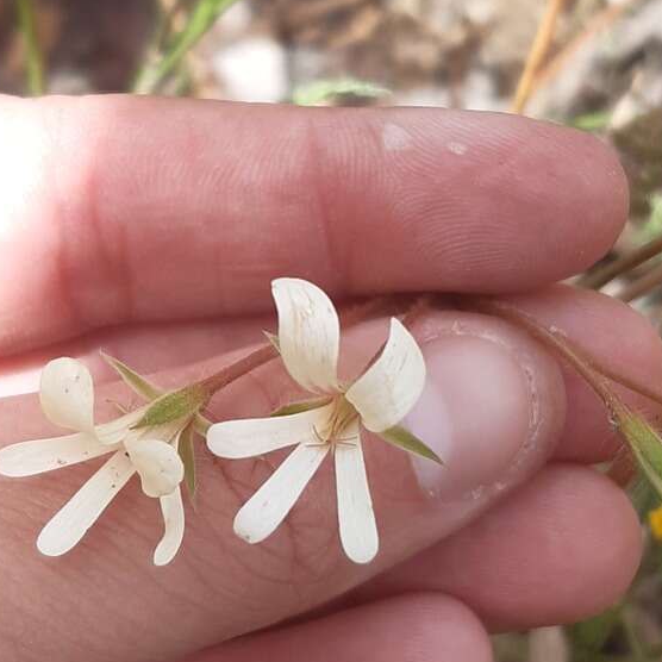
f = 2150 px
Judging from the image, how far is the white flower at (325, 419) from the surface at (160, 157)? 7.8 centimeters
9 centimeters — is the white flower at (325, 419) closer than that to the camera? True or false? false
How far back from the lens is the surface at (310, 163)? 25.7 centimeters
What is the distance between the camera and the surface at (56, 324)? 27.8 centimeters
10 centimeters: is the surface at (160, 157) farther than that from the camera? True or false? true
